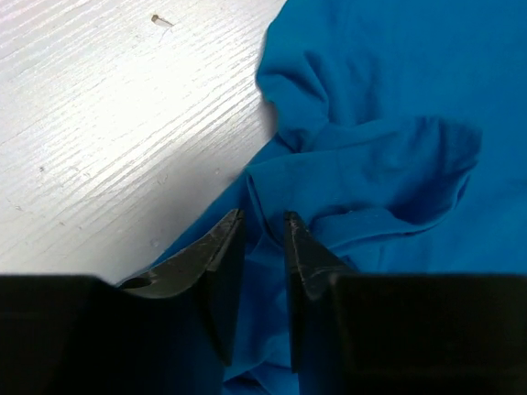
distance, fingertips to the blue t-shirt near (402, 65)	12.2cm
